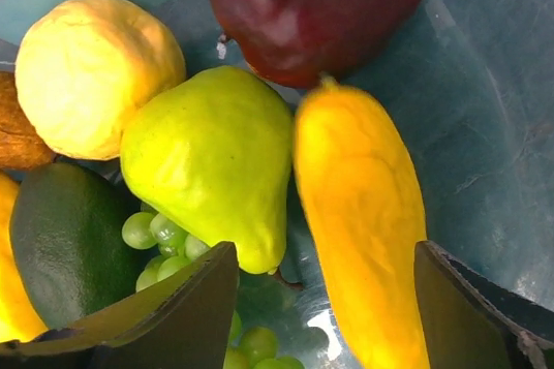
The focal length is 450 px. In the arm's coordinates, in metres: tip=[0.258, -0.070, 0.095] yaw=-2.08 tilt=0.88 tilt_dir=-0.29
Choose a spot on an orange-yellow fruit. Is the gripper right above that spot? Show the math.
Orange-yellow fruit: pixel (359, 218)
Where the gripper would land: (337, 244)
Offset right in the picture ~ 0.007 m
Offset up in the picture ~ 0.010 m
Picture right, in the arm's axes = (cos(yaw), sin(yaw)) = (cos(-2.08), sin(-2.08)) = (-0.487, -0.873)
Picture up, in the arm's axes = (-sin(yaw), cos(yaw)) = (0.873, -0.487)
Move = offset right * picture right + offset up * picture up = 0.007 * (-0.487, -0.873) + 0.010 * (0.873, -0.487) = (0.005, -0.011) m
Goal = tip + move = (0.258, -0.070) + (0.005, -0.011) = (0.263, -0.081) m
Distance to move = sqrt(0.005**2 + (-0.011)**2) = 0.012 m
Lined up (within 0.02 m)? 0.012 < 0.02, so yes
